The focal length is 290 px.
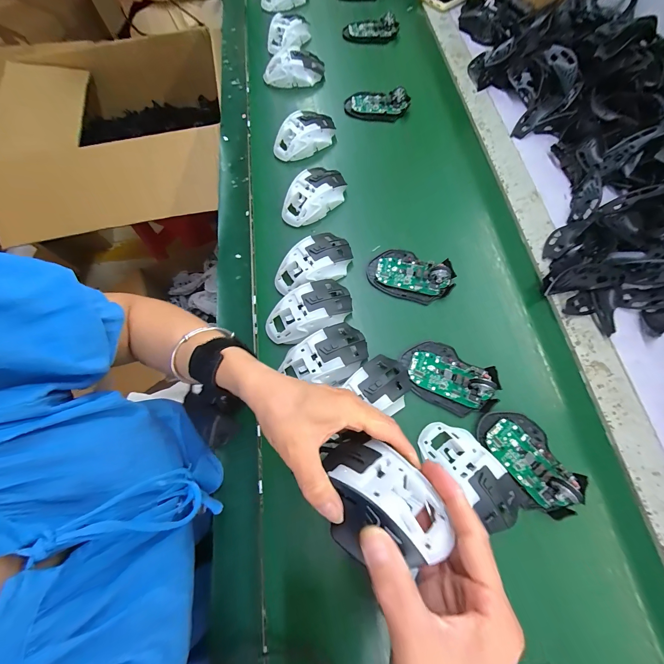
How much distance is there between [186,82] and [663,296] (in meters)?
1.15

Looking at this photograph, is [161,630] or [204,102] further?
[204,102]

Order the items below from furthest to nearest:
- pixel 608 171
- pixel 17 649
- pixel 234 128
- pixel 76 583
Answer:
pixel 234 128, pixel 608 171, pixel 76 583, pixel 17 649

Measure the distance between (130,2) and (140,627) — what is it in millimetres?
1369

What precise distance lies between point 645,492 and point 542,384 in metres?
0.14

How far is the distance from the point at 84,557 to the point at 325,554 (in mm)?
228

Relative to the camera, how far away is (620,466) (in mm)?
330

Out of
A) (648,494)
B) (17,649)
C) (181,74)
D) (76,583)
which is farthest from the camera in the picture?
(181,74)

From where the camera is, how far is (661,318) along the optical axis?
386 millimetres

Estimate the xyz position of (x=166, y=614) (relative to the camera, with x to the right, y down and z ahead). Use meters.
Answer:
(-0.113, 0.192, 0.198)

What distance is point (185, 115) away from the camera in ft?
2.93

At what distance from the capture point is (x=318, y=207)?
0.44 metres

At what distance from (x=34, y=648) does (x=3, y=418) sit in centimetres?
12.0

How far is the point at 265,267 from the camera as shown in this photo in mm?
461

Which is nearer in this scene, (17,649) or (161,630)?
(17,649)

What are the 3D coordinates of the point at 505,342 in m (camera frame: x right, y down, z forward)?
(0.230, 0.014, 0.387)

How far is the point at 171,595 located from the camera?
0.686ft

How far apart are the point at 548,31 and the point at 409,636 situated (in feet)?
3.07

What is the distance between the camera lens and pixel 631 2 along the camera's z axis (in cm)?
51.1

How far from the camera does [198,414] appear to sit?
25.7 cm

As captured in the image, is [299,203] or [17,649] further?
[299,203]

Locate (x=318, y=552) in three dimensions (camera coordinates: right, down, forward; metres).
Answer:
(-0.014, 0.242, 0.320)

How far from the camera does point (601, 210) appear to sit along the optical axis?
44.8 cm
